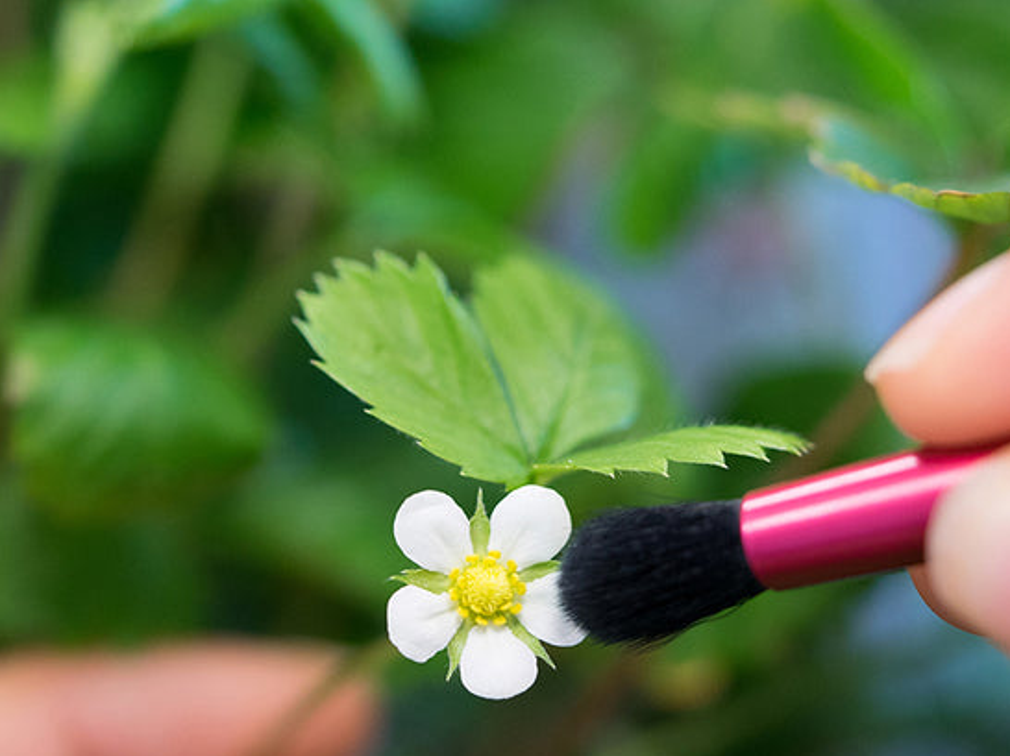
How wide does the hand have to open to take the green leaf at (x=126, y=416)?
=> It measures about 0.6 inches.
